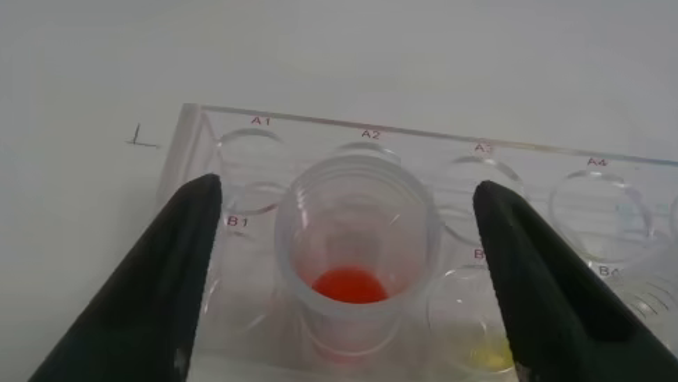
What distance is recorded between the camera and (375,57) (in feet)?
0.850

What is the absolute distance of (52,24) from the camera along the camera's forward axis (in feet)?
0.853

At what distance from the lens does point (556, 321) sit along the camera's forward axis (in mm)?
78

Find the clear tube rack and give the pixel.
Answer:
(423, 237)

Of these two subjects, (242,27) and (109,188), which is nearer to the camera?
(109,188)

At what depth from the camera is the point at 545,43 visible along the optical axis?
0.269 m

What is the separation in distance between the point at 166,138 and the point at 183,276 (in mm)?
166

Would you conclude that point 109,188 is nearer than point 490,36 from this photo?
Yes

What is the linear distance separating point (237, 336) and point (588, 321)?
142 millimetres

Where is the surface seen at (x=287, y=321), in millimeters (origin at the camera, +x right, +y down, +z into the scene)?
(-22, 55, 187)

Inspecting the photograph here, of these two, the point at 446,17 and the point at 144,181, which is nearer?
the point at 144,181

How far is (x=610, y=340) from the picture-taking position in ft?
0.244

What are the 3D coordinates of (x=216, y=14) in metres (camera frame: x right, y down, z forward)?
(-0.073, -0.104, 0.268)

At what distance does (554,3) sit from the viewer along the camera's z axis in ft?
0.933

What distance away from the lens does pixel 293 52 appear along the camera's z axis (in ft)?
0.848

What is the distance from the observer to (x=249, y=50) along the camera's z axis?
0.843 feet

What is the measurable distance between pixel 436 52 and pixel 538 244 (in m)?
0.192

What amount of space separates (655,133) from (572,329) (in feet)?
0.709
